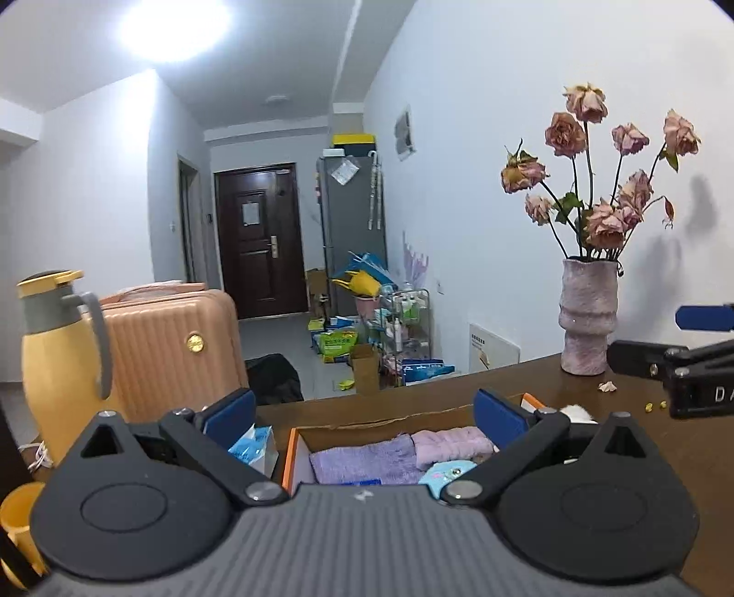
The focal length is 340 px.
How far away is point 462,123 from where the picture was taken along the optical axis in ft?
4.54

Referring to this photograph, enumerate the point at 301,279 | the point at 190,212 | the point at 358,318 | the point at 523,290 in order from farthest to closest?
the point at 301,279, the point at 190,212, the point at 358,318, the point at 523,290

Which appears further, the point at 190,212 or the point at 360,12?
the point at 190,212

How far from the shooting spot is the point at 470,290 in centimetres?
158.2

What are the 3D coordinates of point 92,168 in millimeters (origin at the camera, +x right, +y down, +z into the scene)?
(-2262, -1138, 1984)

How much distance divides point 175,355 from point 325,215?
8.718 ft

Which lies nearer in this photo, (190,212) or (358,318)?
(358,318)

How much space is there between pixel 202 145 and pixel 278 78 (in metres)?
1.58

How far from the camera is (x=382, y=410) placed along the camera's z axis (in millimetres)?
578

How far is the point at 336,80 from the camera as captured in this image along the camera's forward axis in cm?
285.3

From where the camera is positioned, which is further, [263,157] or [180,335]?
[263,157]

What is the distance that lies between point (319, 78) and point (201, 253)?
2.34 m

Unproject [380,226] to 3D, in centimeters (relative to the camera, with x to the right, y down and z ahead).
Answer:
(12.6, -72.2, 302.8)

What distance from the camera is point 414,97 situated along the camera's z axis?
1.87m

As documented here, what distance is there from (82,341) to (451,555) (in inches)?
16.90

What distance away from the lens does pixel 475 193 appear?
1408 mm

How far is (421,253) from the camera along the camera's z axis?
2.20m

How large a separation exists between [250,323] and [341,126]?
2712 mm

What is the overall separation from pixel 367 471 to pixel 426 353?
1877 millimetres

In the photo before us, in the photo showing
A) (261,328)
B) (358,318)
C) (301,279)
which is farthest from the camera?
(301,279)

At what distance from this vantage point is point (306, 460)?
38.3cm

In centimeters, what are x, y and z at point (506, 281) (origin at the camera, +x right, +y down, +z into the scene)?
(55.2, -9.9, 126.8)

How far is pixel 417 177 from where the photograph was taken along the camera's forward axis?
206.7cm
